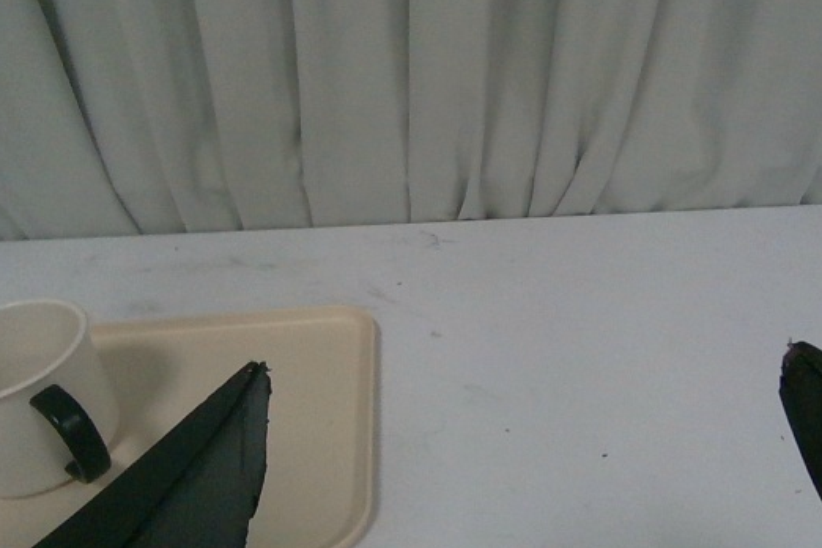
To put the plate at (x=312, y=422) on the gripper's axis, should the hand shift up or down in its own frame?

Down

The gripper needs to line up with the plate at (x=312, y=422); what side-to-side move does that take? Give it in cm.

Left: 10.1 centimetres

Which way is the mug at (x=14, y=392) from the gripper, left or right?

Left

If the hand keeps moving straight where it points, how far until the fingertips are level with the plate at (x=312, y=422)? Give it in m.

0.225 metres

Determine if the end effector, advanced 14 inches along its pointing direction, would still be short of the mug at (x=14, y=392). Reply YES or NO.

NO

